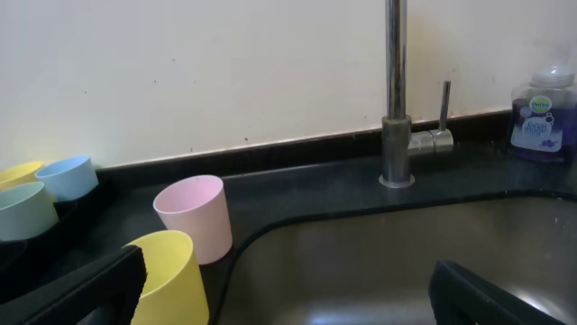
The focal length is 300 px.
Measured from the camera, the pink cup is 11.8 in away.
Laterally, the pink cup lies away from the gripper tips by 3.9 in left.
The gripper's remaining advance to be level with the tap is 11.7 in.
From the hand's current position, the tap is to the right.
